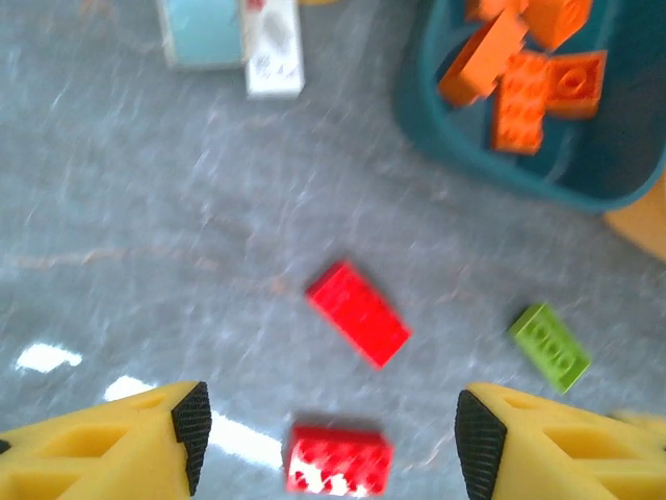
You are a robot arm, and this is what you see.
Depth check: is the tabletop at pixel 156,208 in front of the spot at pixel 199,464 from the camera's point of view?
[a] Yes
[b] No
[b]
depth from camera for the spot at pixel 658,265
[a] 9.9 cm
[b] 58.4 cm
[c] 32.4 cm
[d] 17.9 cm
[c]
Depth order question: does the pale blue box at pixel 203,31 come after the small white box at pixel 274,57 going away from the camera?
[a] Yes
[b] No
[b]
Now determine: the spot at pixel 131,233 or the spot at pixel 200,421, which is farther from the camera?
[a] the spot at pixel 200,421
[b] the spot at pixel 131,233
[b]
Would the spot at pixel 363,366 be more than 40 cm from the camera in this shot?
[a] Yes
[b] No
[b]
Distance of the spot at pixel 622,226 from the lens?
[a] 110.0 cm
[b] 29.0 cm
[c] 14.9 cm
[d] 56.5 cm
[b]
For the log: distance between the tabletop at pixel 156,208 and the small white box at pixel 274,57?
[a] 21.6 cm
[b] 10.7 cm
[b]
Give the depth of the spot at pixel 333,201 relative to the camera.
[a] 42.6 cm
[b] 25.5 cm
[b]
